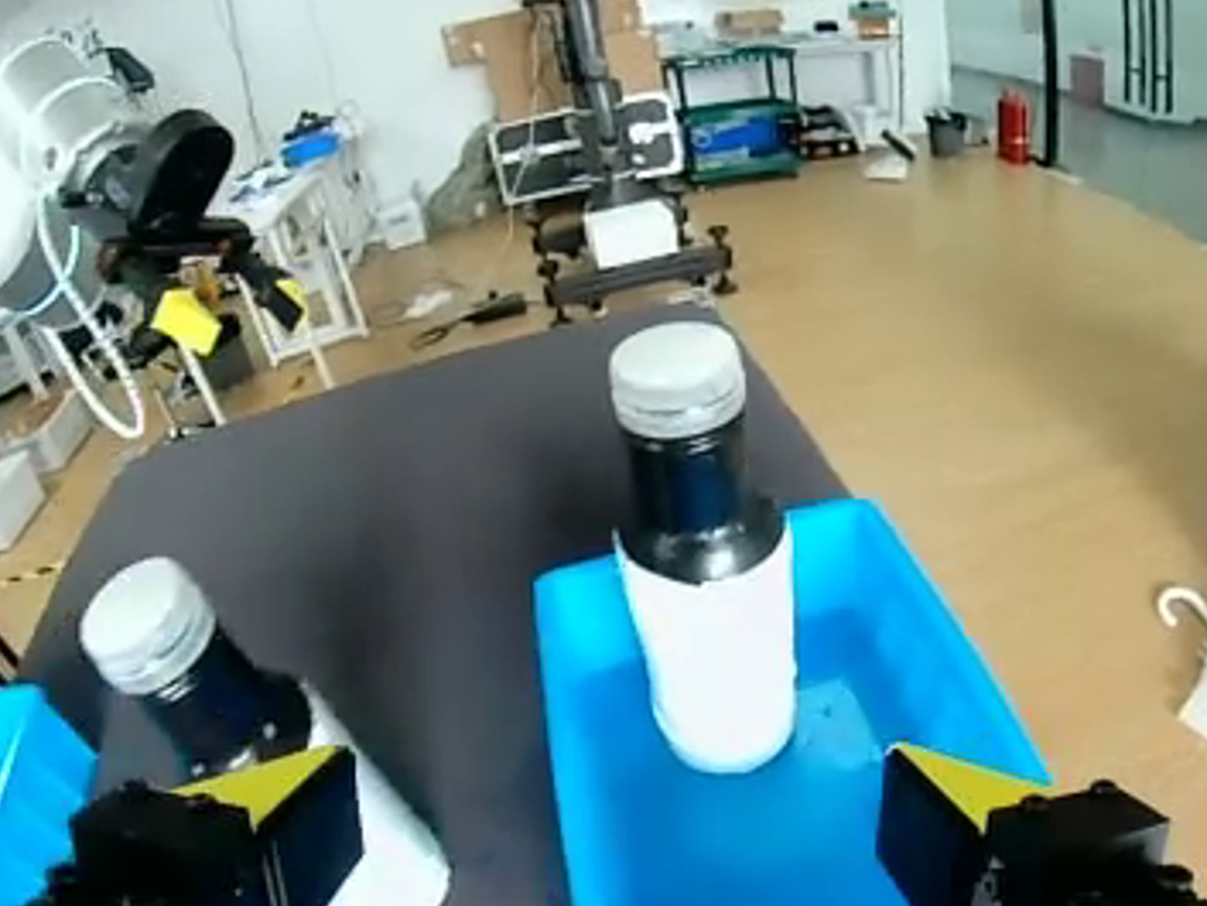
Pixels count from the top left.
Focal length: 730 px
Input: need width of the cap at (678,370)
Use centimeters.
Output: roughly 4.0 cm
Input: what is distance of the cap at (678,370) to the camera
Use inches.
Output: roughly 8.3 in
